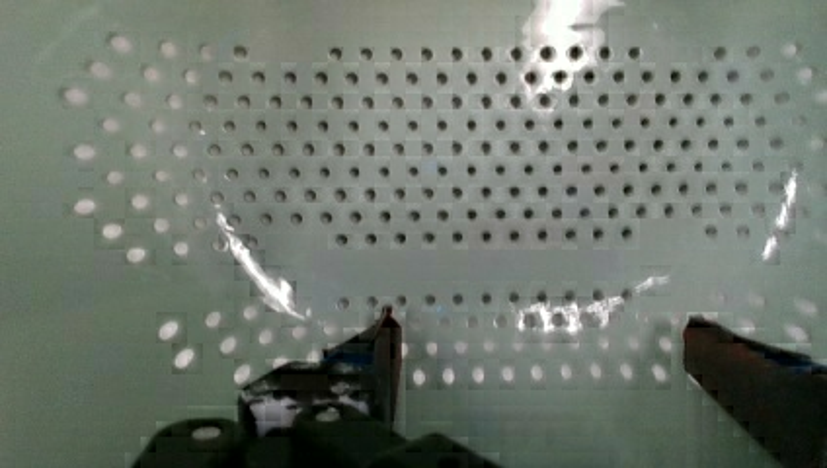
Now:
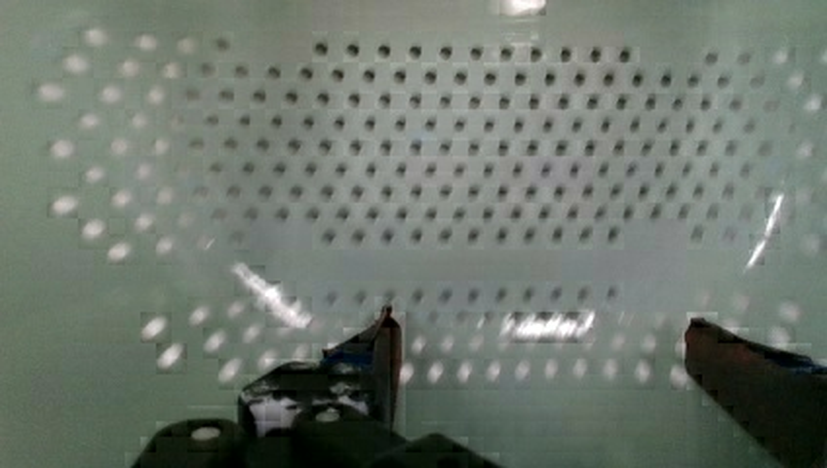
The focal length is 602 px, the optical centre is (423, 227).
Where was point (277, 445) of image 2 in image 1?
on the gripper
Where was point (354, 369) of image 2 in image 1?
on the gripper
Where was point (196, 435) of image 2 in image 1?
on the gripper
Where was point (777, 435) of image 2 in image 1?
on the gripper
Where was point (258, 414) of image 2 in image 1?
on the gripper
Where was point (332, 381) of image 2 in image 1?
on the gripper
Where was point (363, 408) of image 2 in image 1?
on the gripper
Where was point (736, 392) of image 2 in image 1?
on the gripper
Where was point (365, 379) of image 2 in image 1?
on the gripper
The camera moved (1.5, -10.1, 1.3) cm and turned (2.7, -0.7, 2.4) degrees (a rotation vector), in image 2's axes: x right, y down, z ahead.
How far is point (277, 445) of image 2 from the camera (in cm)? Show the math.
Same point in image 1: it moves with the camera, so can't triangulate
Estimated depth ~ 10.3 cm
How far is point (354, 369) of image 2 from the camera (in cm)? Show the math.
Same point in image 1: it moves with the camera, so can't triangulate
Estimated depth ~ 12.4 cm
